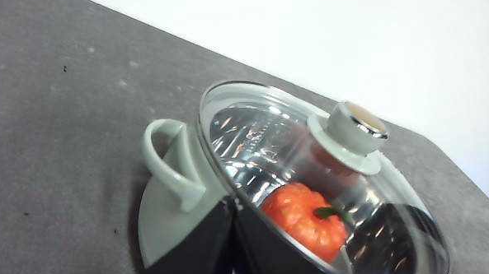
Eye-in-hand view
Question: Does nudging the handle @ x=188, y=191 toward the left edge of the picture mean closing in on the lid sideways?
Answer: no

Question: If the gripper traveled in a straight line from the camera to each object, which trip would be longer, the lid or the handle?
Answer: the lid

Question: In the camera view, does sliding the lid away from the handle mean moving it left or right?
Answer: right

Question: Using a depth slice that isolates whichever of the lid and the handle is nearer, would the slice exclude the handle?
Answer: no

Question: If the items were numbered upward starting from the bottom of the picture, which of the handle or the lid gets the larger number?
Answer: the lid

